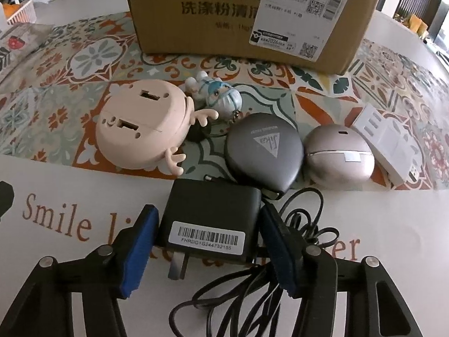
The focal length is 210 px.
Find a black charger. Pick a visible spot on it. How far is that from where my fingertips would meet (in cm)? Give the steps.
Where the fingertips would meet: at (210, 212), depth ~ 12.9 cm
Black charger: at (211, 223), depth ~ 10.3 cm
Forward = object depth - fingertip depth = 10.3 - 12.9 = -2.6 cm
Right of the fingertips ~ 0.0 cm
Down from the fingertips ~ -0.2 cm
Total distance = sqrt(forward**2 + right**2 + down**2) = sqrt((-2.6)**2 + 0.0**2 + (-0.2)**2) = 2.6 cm
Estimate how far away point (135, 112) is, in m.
0.134
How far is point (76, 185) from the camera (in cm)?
14.6
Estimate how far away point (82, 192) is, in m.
0.143
